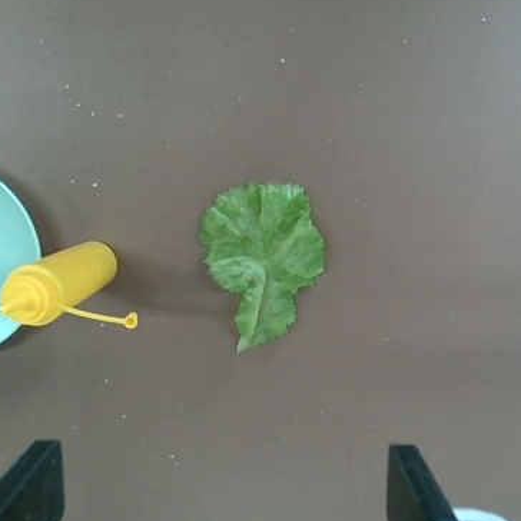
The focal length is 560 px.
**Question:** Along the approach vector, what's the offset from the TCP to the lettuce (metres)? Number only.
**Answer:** 0.380

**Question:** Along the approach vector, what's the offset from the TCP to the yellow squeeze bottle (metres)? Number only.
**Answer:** 0.246

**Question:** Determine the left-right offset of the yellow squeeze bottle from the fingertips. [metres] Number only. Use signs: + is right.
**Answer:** -0.152

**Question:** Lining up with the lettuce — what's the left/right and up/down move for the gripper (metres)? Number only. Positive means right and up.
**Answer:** 0.009, 0.032

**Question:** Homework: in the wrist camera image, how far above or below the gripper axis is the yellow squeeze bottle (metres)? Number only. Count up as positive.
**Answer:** 0.007

